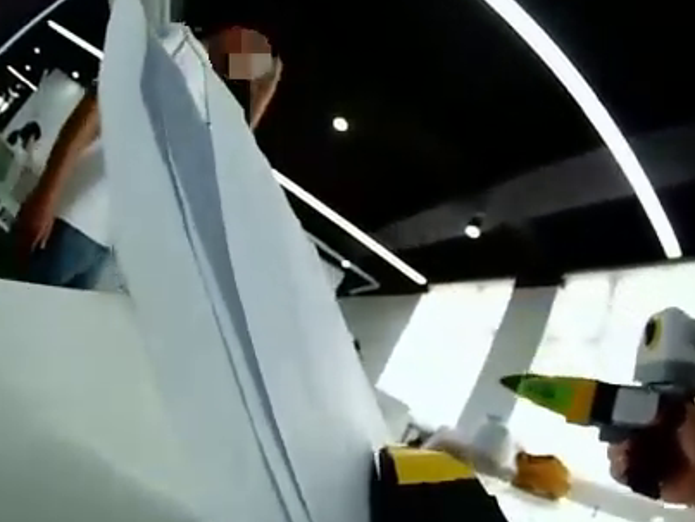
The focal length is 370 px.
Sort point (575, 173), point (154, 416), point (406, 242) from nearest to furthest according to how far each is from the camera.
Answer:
point (154, 416)
point (575, 173)
point (406, 242)

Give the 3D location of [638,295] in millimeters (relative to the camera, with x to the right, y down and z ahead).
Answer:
(2370, 257, 2257)

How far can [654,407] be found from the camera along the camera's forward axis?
16.1 centimetres

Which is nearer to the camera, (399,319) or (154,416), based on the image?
(154,416)

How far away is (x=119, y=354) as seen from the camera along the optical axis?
0.362 meters

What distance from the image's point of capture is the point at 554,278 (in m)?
3.244

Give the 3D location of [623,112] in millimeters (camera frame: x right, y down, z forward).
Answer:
(1630, -916, 1577)

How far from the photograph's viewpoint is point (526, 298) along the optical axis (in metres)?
3.405

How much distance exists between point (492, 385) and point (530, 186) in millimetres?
1831

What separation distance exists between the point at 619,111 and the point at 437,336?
3.279 m

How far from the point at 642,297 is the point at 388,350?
3.387m

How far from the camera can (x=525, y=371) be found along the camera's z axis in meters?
2.869

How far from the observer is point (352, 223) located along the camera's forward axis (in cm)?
458.4

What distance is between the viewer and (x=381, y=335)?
5357mm

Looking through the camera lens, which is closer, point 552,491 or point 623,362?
point 552,491

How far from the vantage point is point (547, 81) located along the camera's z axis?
5.840ft

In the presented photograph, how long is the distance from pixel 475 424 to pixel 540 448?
0.774 m
